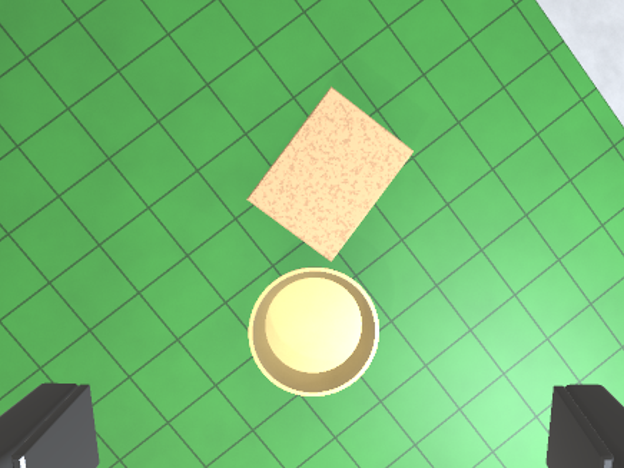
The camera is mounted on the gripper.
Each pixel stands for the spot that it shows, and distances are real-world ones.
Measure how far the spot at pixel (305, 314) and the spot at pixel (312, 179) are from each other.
approx. 8.9 cm

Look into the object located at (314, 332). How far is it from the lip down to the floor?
approx. 2.2 cm

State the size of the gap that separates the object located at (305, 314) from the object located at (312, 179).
approx. 0.5 cm

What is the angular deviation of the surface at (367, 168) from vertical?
approx. 90°

